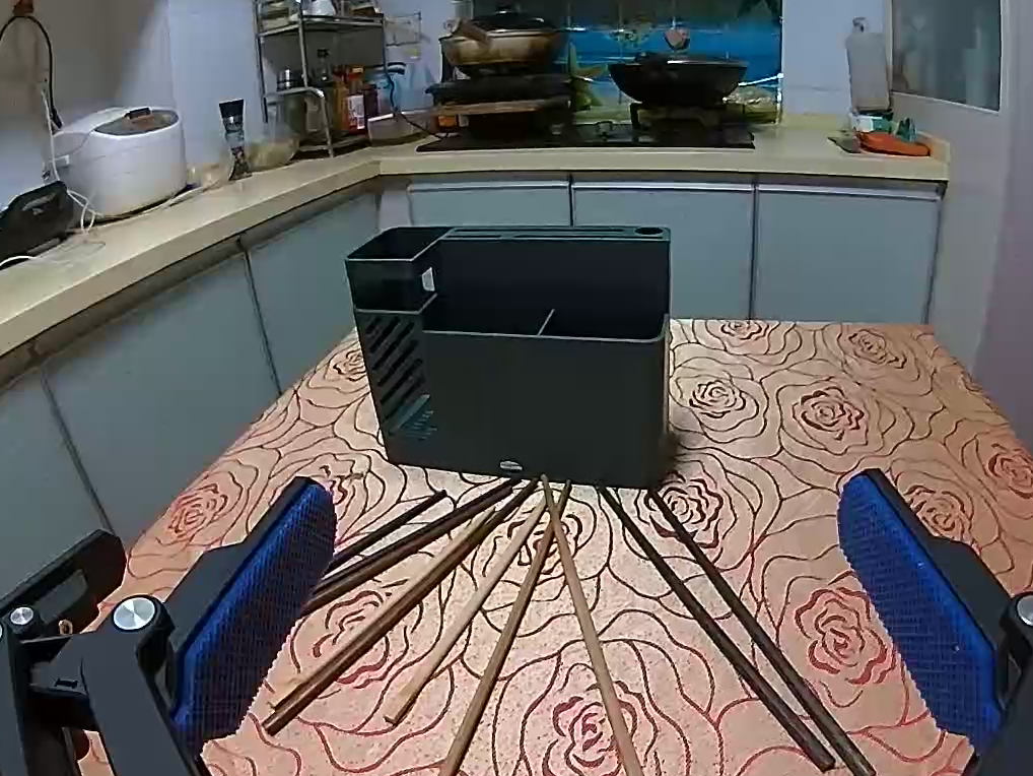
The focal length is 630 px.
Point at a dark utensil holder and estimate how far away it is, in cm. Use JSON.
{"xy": [510, 350], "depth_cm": 38.7}
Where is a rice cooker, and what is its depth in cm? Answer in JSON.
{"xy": [122, 163], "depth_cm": 90.3}
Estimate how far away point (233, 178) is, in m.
1.215
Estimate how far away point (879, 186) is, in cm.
109.4
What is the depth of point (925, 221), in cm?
109.7
